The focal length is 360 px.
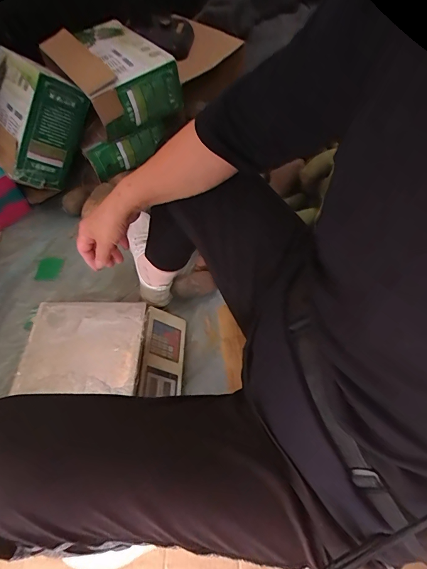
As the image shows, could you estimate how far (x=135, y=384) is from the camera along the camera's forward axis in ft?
2.165

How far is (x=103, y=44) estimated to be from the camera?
1.050 meters

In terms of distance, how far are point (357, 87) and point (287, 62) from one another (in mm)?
69

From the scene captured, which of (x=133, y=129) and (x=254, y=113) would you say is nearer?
(x=254, y=113)

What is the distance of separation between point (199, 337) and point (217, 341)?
0.043 meters

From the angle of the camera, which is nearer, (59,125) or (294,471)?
(294,471)

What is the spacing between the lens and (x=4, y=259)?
0.970 meters

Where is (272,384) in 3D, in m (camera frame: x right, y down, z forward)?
(0.060, 0.102, 0.367)

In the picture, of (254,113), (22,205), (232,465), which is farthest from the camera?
(22,205)

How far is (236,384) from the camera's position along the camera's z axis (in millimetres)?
557

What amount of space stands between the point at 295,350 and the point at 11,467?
0.874 feet

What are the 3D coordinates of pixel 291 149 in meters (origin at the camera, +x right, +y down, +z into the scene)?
(0.082, -0.142, 0.374)

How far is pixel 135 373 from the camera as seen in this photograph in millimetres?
664

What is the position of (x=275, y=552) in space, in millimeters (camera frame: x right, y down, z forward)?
(58, 250, 332)

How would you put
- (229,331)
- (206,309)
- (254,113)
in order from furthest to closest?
1. (206,309)
2. (229,331)
3. (254,113)

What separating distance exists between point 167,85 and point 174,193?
0.680 metres

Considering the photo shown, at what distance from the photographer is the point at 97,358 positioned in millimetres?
685

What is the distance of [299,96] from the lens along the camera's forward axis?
13.60 inches

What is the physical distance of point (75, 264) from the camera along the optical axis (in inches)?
37.41

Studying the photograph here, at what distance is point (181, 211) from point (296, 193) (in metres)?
0.183

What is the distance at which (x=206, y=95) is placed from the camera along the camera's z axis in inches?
48.89

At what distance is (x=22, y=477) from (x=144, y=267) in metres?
0.547
